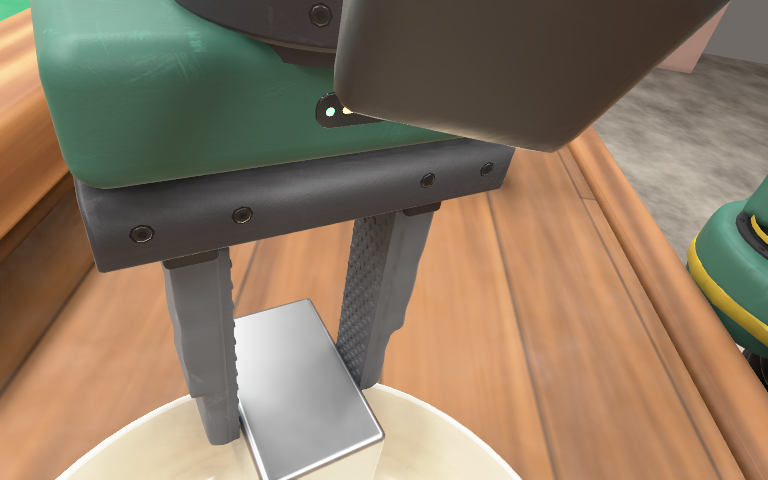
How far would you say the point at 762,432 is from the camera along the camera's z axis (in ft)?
1.23

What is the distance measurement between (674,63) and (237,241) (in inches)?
196.95

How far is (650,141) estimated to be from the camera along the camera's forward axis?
117.85 inches

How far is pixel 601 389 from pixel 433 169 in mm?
333

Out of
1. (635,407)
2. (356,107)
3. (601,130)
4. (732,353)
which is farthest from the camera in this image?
(601,130)

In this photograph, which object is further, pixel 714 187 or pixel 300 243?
pixel 714 187

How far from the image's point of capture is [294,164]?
0.11 m

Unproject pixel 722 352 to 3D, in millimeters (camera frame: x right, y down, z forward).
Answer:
(291, 97, 433)

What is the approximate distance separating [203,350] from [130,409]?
0.22 meters

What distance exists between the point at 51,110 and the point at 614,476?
0.38m

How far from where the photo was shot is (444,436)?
0.28 meters

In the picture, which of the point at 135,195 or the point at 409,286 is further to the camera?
the point at 409,286

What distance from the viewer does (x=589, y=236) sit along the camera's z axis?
557mm

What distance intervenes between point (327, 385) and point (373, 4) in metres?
0.19

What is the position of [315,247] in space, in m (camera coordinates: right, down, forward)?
(-0.064, 0.007, 0.472)

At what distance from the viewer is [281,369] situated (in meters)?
0.21

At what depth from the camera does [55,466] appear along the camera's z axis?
289 millimetres

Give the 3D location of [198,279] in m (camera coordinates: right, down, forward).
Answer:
(-0.049, 0.010, 0.132)

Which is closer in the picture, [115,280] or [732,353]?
[115,280]

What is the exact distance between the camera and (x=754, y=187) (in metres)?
2.73

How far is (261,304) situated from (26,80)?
249mm

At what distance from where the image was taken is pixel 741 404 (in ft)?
1.28

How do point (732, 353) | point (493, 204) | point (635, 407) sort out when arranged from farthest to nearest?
point (493, 204) → point (732, 353) → point (635, 407)
